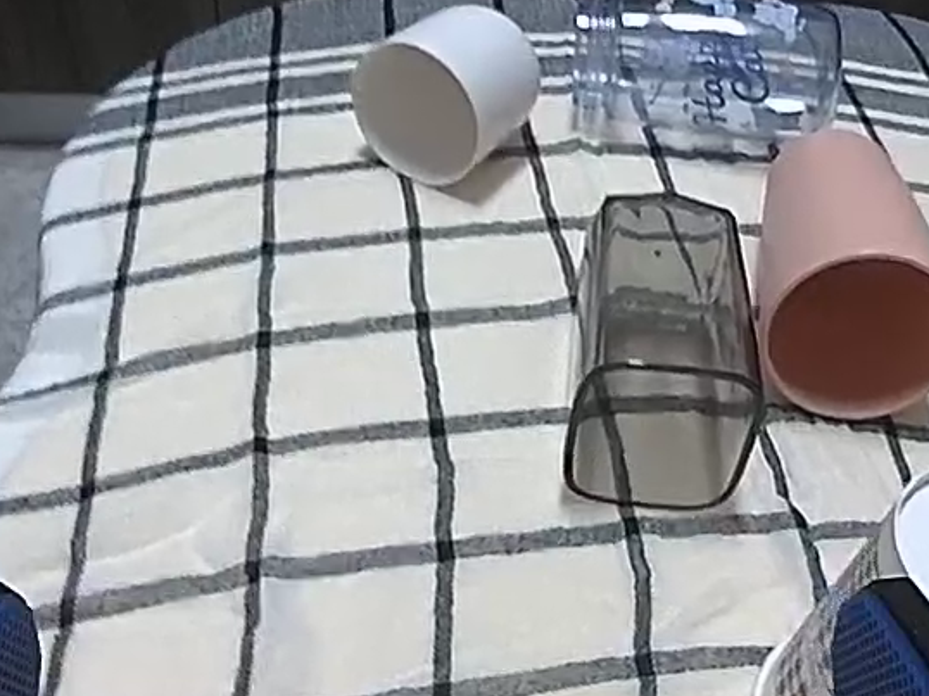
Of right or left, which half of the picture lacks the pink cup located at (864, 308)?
Left
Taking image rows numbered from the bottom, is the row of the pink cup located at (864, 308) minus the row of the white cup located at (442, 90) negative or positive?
Negative
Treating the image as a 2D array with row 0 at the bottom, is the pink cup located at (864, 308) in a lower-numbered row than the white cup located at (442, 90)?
Yes
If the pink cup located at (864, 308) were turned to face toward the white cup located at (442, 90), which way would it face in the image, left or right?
Left
